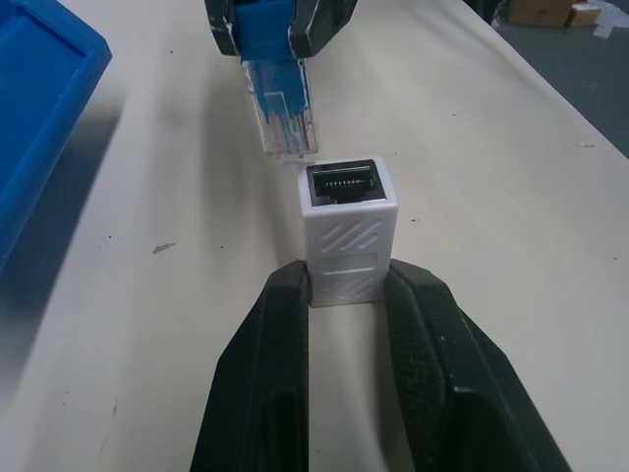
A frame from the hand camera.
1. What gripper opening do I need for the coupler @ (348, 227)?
19 mm
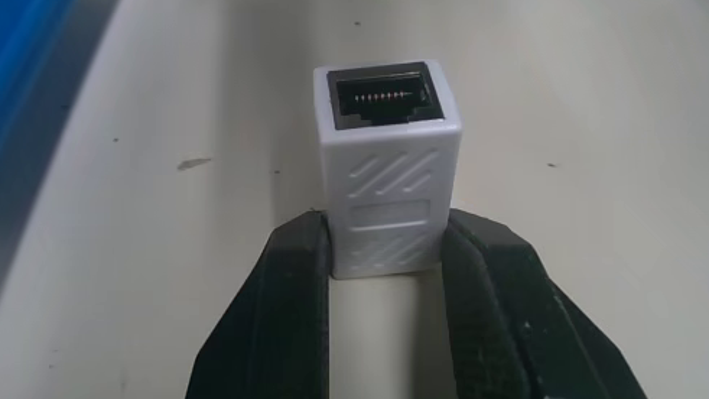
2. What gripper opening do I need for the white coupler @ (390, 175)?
20 mm
